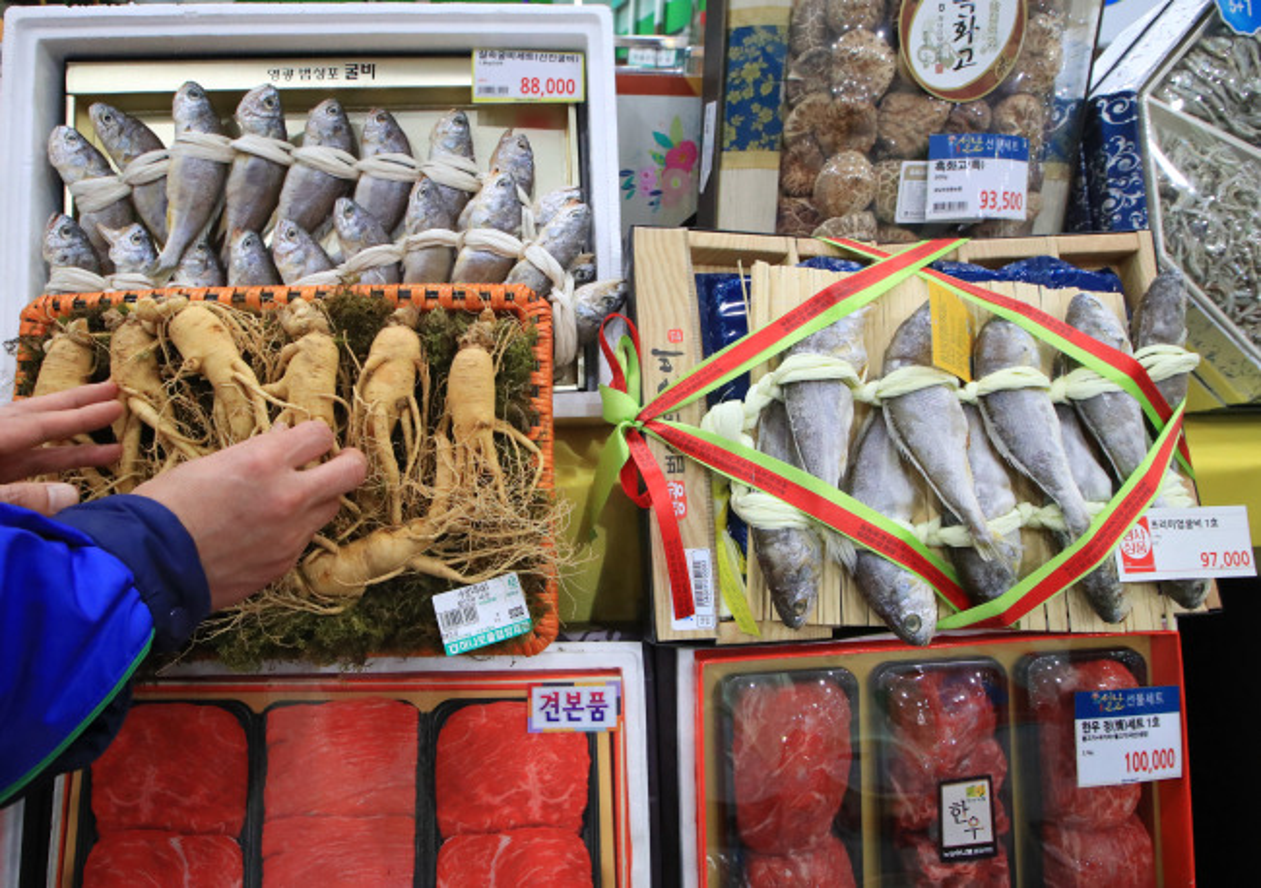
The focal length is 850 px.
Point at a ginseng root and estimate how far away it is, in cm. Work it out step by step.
Position in the image: (392, 402)
Edges: (390, 522), (396, 311)
Apparent span = √((396 − 390)² + (522 − 311)²) = 211 px
Actual span ≈ 14.6 cm
Distance from the camera = focal length × actual span / apparent span = 850 × 14.6 / 211 = 58.8 cm
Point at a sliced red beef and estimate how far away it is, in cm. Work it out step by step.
Position in the image: (790, 764)
Edges: (776, 854), (800, 683)
Apparent span = √((800 − 776)² + (854 − 683)²) = 173 px
Actual span ≈ 13.0 cm
Distance from the camera = focal length × actual span / apparent span = 850 × 13.0 / 173 = 63.9 cm
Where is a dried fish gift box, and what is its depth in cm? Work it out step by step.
Position in the image: (903, 433)
Edges: (617, 433), (1176, 433)
Apparent span = 1176 − 617 = 559 px
Actual span ≈ 41.7 cm
Distance from the camera = focal length × actual span / apparent span = 850 × 41.7 / 559 = 63.4 cm
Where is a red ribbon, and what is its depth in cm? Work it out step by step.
Position in the image: (811, 507)
Edges: (648, 421), (970, 603)
Apparent span = √((970 − 648)² + (603 − 421)²) = 370 px
Actual span ≈ 26.2 cm
Distance from the camera = focal length × actual span / apparent span = 850 × 26.2 / 370 = 60.2 cm
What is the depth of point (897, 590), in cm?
60.1
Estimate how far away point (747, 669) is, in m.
0.657
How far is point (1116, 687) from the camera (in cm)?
67.8
